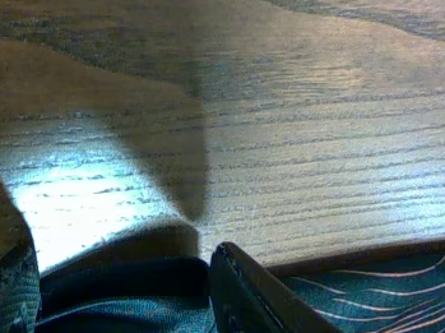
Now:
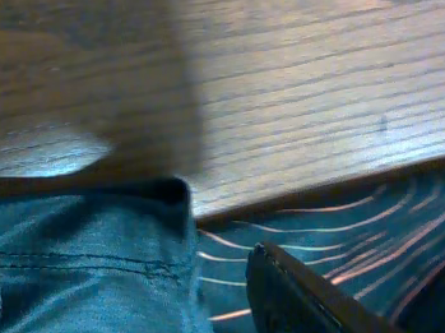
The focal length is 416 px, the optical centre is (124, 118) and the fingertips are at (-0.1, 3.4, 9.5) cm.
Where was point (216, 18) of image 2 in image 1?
[332, 83]
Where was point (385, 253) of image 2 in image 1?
[431, 315]
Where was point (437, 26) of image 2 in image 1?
out of view
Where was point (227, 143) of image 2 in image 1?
[311, 200]
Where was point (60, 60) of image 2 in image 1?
[179, 110]
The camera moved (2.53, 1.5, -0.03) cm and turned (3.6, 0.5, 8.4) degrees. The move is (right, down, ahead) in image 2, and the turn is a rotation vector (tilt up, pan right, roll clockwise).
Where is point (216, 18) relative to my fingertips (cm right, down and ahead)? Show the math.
Same point in image 1: (332, 83)
Lens distortion: small
Without the rotation = (332, 83) rotated by (-3.6, -0.5, -8.4) degrees = (321, 80)
Disparity in x = 321 - 216 = 105 px
Pixels from centre = 321 - 124 = 197 px
Depth = (focal length · move right - pixels from centre · move ahead) / disparity = (416 · 2.53 - 197 · (-0.03)) / 105 = (1052.48 - (-5.91)) / 105 = 1058.39 / 105 = 10.1 cm
Right of the camera = (x - centre x) · depth / focal length = (216 - 124) · 10.1 / 416 = 2.2 cm
Down from the camera = (y - centre y) · depth / focal length = (18 - 118) · 10.1 / 416 = -2.4 cm
From the fingertips = (right, down, depth) - fingertips = (2.2, -2.4, 10.1) - (-0.1, 3.4, 9.5) = (2.3, -5.8, 0.6) cm
Between the fingers? no
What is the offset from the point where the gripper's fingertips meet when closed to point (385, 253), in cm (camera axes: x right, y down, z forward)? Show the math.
Same point in image 1: (431, 315)
Lens distortion: small
Without the rotation = (431, 315) rotated by (-3.6, -0.5, -8.4) degrees = (462, 298)
Disparity in x = 462 - 385 = 77 px
Pixels from centre = 462 - 124 = 338 px
Depth = (focal length · move right - pixels from centre · move ahead) / disparity = (416 · 2.53 - 338 · (-0.03)) / 77 = (1052.48 - (-10.14)) / 77 = 1062.62 / 77 = 13.8 cm
Right of the camera = (x - centre x) · depth / focal length = (385 - 124) · 13.8 / 416 = 8.7 cm
Down from the camera = (y - centre y) · depth / focal length = (253 - 118) · 13.8 / 416 = 4.5 cm
From the fingertips = (right, down, depth) - fingertips = (8.7, 4.5, 13.8) - (-0.1, 3.4, 9.5) = (8.8, 1.1, 4.3) cm
Between the fingers? no
